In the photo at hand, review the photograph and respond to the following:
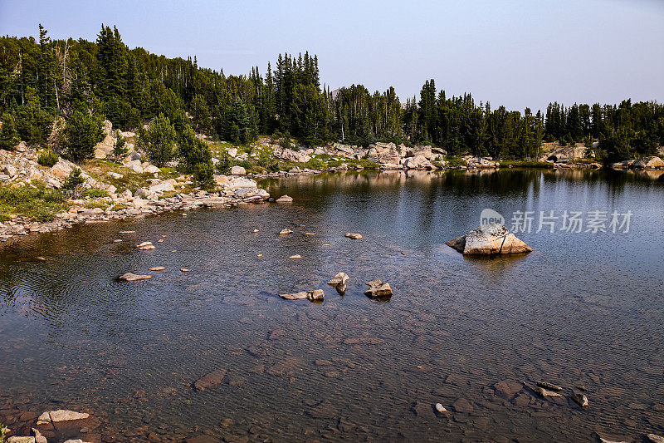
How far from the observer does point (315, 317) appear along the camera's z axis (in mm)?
23062

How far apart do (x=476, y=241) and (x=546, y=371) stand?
61.0 ft

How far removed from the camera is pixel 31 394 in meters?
15.8

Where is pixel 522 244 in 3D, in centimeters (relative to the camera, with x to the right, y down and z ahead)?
(1647, 201, 3597)

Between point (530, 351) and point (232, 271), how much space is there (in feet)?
67.5

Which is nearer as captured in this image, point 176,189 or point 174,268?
point 174,268

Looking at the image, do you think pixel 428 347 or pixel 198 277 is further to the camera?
pixel 198 277

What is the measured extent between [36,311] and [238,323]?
39.0ft

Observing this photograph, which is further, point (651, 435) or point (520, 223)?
point (520, 223)

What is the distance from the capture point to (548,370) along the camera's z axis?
1762 cm

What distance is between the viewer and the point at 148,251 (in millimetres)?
36344

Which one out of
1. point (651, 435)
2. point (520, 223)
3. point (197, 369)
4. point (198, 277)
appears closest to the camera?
point (651, 435)

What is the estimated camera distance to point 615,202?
62.5m

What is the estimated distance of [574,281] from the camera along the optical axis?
2875 centimetres

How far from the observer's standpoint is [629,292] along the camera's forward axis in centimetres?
2659

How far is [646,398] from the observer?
15641 millimetres

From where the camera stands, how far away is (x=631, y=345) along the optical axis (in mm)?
19734

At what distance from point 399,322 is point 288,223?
28346 mm

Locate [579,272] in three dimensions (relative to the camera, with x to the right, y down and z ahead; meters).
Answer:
(18.23, 3.73, 30.61)

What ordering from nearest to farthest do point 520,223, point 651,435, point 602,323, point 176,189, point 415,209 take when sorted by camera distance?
point 651,435
point 602,323
point 520,223
point 415,209
point 176,189

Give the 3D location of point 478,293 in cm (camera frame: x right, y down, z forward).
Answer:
(938, 462, 2662)

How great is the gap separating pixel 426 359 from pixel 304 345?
5.70 metres

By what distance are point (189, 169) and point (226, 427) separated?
70921 millimetres
